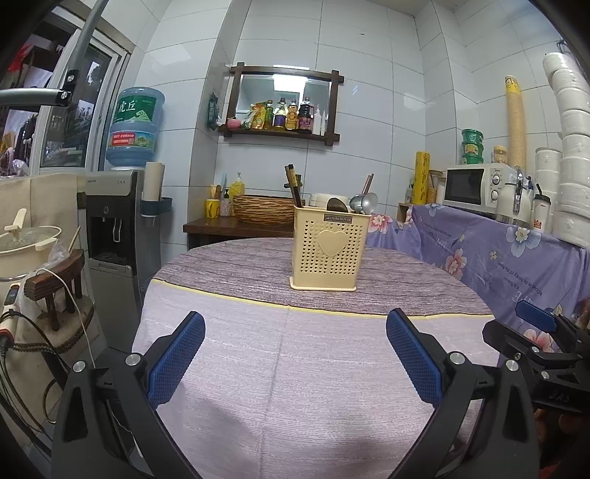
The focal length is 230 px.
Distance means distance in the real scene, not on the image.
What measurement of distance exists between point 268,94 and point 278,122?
28.1cm

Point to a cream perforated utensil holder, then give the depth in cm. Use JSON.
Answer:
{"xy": [326, 250], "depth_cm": 41.1}

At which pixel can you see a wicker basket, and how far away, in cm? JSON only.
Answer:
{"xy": [264, 207], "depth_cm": 101.6}

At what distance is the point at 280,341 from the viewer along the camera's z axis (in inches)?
10.59

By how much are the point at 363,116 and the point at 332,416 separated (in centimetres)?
162.5

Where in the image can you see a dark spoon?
[336, 204]

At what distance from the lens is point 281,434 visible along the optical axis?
0.140m

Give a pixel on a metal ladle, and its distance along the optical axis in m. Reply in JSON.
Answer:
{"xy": [363, 202], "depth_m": 0.448}

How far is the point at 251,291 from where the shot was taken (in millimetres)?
400

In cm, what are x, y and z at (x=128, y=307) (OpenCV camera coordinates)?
(-78.1, 28.0, 81.8)

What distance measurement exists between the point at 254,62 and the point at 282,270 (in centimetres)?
152.9

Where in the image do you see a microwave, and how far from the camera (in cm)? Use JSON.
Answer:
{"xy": [476, 185], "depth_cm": 81.9}

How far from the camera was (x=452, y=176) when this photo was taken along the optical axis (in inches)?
39.90

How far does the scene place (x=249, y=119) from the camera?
3.964 feet

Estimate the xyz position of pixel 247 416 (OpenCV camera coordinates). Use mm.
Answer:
(-42, 147, 154)

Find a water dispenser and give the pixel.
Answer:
(114, 220)

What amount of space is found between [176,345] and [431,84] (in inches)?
78.61

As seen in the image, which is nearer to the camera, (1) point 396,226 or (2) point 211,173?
(1) point 396,226

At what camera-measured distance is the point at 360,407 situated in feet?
0.556

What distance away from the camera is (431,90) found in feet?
3.830

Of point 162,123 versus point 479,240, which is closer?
point 479,240

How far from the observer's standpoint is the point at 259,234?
0.999m

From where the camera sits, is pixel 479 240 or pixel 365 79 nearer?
pixel 479 240
